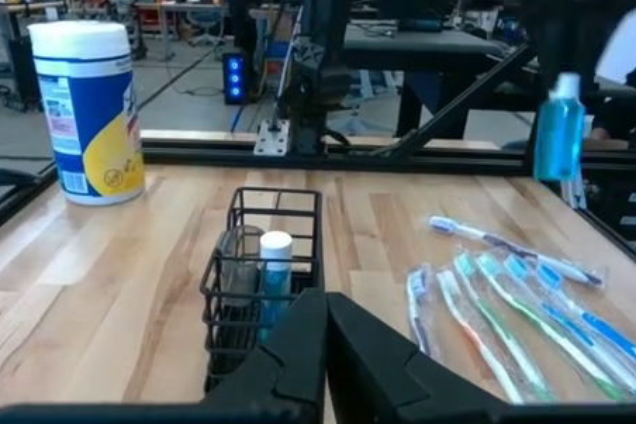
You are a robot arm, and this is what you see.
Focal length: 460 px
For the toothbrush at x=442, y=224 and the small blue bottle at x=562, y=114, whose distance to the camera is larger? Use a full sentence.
For the toothbrush at x=442, y=224 versus the small blue bottle at x=562, y=114, the deeper object is the toothbrush.
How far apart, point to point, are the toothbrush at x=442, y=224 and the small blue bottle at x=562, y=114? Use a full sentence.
A string stretched from the toothbrush at x=442, y=224 to the small blue bottle at x=562, y=114 would measure 18 centimetres.
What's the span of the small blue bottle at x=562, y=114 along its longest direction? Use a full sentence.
The span of the small blue bottle at x=562, y=114 along its longest direction is 9 centimetres.
